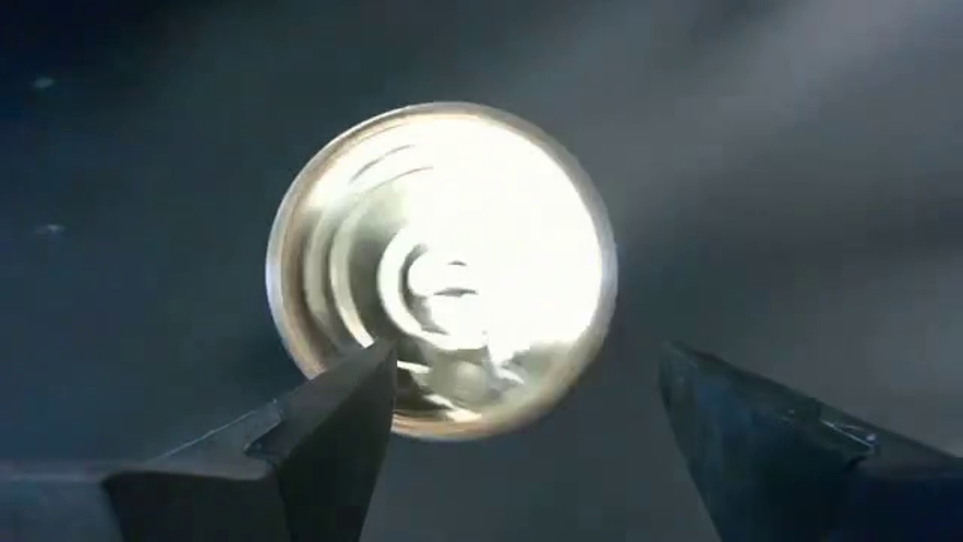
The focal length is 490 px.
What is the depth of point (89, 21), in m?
0.15
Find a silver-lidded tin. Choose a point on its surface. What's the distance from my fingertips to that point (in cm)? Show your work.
Where the fingertips would meet: at (531, 361), depth ≈ 11.0 cm
Silver-lidded tin: at (443, 247), depth ≈ 12.5 cm
Forward = object depth − fingertip depth = 12.5 − 11.0 = 1.5 cm
Right of the fingertips ≈ -2.1 cm
Down from the fingertips ≈ -2.6 cm
Total distance = √(forward² + right² + down²) = √(1.5² + (-2.1)² + (-2.6)²) = 3.7 cm
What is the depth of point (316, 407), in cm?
7.2
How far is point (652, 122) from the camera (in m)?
0.19
